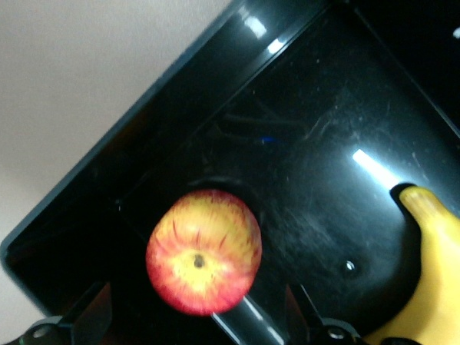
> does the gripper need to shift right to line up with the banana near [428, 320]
Yes
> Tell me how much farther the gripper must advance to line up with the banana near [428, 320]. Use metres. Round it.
Approximately 0.02 m
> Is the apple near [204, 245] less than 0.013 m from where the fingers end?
No
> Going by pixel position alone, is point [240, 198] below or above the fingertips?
Above
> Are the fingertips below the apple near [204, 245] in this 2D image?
Yes
